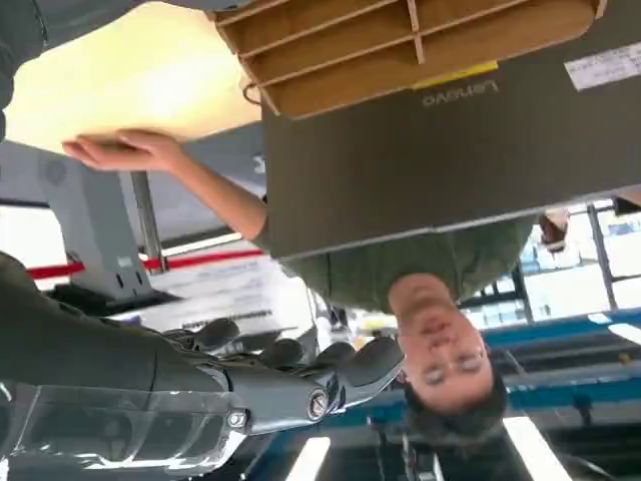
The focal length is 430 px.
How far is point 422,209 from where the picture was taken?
34.1 cm

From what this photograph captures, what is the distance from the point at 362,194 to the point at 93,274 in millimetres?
1293

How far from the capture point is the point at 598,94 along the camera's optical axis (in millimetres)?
351

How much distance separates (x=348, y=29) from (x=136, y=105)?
0.366m

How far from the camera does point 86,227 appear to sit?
137.8cm

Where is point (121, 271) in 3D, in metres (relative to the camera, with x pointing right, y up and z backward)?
(-0.677, -0.104, -1.426)

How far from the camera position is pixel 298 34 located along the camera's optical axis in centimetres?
24.8

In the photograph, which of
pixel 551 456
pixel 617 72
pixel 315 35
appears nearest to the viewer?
pixel 315 35

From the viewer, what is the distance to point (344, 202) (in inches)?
14.01

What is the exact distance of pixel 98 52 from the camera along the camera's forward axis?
1.287 feet

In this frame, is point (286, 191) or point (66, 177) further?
point (66, 177)

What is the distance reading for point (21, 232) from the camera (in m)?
3.361

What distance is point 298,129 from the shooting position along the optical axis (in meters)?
0.391

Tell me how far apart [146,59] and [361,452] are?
12.448 ft

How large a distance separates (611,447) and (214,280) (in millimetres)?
4977

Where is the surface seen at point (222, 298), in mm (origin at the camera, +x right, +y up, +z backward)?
(-1466, -863, -6385)

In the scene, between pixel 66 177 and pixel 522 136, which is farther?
pixel 66 177

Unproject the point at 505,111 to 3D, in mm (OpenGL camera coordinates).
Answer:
(150, 105, -361)

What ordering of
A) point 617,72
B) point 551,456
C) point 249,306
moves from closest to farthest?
point 617,72 → point 551,456 → point 249,306

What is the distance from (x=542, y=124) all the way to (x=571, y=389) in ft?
13.521

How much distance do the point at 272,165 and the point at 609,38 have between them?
0.297 metres

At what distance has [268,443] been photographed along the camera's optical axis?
3.852 meters

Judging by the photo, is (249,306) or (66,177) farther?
(249,306)
